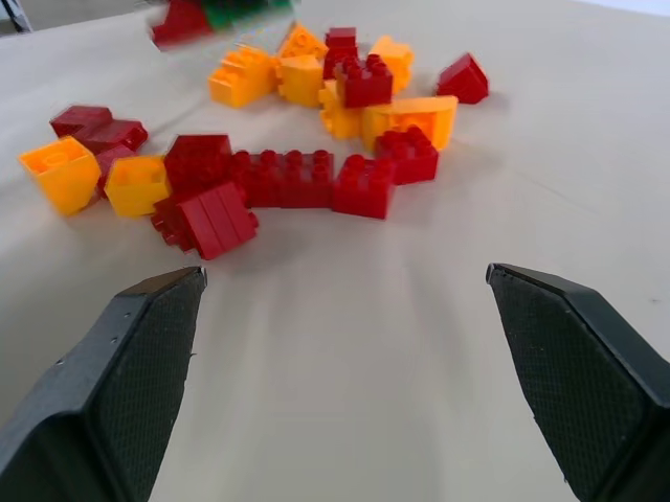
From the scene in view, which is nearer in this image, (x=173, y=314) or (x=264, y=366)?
(x=173, y=314)

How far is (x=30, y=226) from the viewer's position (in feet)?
0.827

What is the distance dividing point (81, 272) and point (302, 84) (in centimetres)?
21.8

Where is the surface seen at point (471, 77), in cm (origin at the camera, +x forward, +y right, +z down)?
(33.0, 11.6, -13.7)

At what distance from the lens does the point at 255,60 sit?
0.349 meters

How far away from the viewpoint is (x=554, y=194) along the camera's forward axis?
24.6 centimetres

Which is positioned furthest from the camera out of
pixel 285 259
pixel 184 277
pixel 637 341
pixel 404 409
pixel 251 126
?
pixel 251 126

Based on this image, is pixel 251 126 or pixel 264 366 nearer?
pixel 264 366

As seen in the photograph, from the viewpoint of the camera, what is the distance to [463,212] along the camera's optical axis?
23.9 cm

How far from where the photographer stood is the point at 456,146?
0.292m

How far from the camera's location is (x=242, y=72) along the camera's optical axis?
342 mm

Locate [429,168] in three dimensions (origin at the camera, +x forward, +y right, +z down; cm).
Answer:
(25.9, 6.4, -5.0)

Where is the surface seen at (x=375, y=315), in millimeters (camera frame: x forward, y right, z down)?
(189, 22, 30)

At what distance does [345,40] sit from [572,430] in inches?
13.98

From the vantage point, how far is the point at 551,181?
255 millimetres

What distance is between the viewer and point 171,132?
1.079 ft

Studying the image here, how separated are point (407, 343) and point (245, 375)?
0.069 meters

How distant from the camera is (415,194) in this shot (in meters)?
0.255

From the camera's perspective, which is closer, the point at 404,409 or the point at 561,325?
the point at 561,325

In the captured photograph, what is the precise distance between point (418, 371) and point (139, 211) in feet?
0.583

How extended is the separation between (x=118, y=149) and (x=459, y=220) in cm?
22.6

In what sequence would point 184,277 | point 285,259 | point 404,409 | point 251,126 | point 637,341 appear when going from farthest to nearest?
point 251,126 → point 285,259 → point 404,409 → point 184,277 → point 637,341
